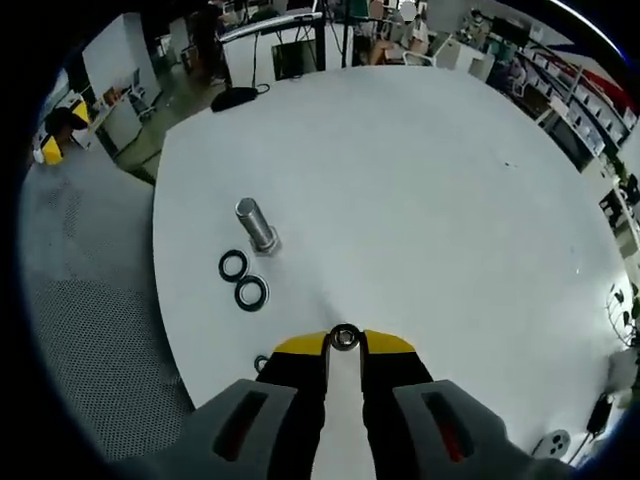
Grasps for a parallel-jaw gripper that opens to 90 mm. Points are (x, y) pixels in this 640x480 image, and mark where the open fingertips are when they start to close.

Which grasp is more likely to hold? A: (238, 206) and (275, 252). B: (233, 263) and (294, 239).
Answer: A

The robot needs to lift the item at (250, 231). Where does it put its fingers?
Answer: [[255, 257], [258, 199]]

